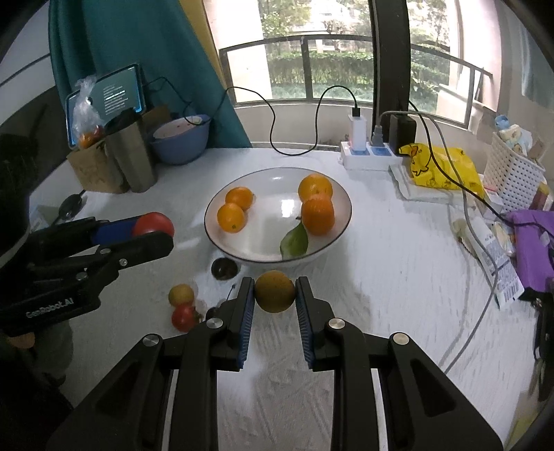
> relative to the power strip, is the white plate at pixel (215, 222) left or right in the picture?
Left.
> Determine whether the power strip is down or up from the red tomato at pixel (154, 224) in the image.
Up.
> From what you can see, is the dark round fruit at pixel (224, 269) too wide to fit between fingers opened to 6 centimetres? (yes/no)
No.
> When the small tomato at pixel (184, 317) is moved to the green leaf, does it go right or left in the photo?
Right.
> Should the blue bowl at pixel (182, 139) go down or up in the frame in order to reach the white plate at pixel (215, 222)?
Down.
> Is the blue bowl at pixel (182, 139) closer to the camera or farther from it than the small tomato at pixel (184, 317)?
Farther.
